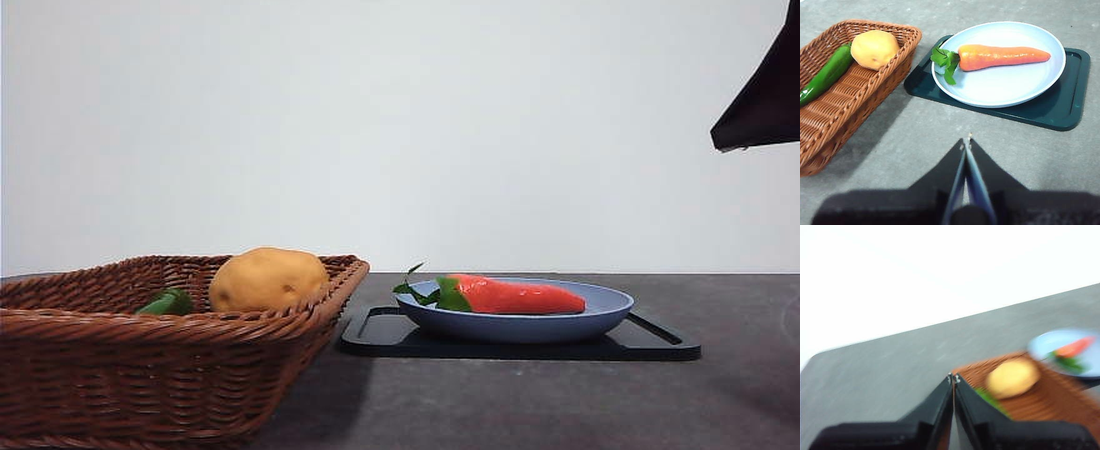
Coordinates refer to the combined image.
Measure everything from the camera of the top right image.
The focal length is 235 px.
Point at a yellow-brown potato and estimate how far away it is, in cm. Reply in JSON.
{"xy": [874, 48], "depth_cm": 36.3}
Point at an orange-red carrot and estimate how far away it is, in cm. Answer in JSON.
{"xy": [1004, 56], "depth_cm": 34.8}
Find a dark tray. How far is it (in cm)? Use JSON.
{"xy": [1066, 110], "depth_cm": 29.7}
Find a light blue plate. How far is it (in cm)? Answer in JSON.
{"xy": [1004, 89], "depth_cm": 33.4}
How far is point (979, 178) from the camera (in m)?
0.087
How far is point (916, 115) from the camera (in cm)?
33.6
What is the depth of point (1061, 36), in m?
0.411
